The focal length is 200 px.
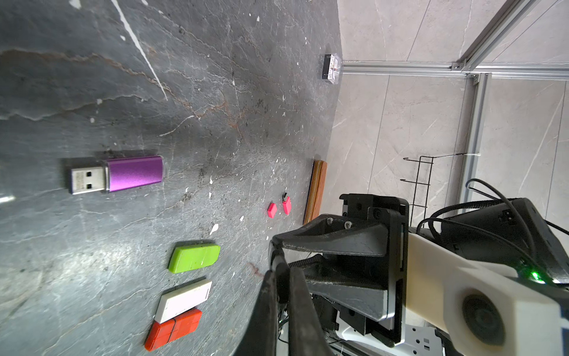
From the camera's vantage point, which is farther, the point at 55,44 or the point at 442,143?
the point at 442,143

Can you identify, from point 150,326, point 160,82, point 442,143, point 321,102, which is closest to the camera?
point 160,82

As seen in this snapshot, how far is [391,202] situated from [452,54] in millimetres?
807

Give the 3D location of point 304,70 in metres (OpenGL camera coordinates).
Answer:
(0.040, 0.179, -0.381)

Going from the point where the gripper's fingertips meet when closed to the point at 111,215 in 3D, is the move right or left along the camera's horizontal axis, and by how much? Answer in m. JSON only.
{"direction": "left", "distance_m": 0.102}

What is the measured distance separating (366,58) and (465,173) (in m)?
0.521

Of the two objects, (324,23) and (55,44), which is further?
(324,23)

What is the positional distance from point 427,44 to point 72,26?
0.869 metres

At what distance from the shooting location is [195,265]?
0.589 feet

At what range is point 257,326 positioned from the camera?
2.54 inches

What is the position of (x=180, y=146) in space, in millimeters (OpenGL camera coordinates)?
(-80, 17, -154)

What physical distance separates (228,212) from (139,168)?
0.391ft

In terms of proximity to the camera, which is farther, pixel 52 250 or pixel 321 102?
pixel 321 102

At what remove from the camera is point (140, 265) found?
0.140 meters

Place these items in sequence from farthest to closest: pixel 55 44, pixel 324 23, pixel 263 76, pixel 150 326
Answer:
pixel 324 23 > pixel 263 76 > pixel 150 326 > pixel 55 44

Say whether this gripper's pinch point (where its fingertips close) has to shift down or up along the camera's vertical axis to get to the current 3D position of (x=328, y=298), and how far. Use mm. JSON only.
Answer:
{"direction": "down", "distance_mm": 28}

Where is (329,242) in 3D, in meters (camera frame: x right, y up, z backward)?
(0.031, -0.045, -0.133)

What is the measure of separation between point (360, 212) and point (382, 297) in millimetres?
61

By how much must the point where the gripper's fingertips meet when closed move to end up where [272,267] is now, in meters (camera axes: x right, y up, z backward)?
(-0.005, 0.005, -0.004)

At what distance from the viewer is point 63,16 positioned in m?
0.087

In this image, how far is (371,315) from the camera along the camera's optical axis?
0.440 feet

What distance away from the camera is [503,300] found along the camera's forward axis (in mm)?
80

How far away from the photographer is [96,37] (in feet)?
0.321

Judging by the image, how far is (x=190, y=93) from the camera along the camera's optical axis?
0.505ft

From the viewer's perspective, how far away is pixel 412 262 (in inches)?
5.74

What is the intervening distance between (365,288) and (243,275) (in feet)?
0.686

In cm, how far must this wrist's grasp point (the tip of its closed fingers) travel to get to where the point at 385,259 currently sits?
8.8
